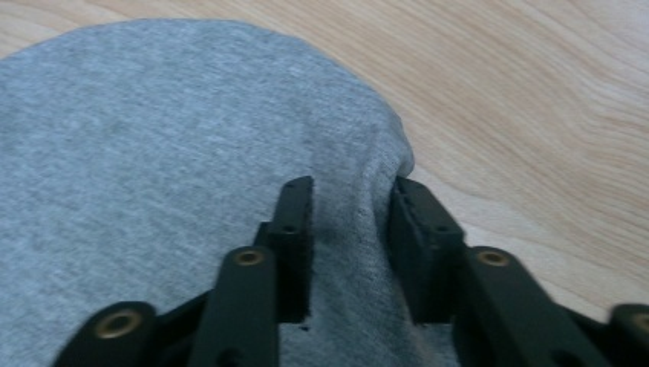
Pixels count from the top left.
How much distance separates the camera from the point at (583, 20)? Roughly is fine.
5in
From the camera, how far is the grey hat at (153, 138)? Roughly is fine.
5in
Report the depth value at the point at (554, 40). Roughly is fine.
5in
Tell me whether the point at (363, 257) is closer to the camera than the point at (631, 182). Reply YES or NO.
YES
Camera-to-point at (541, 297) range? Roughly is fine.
2in
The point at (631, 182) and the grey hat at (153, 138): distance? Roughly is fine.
6in
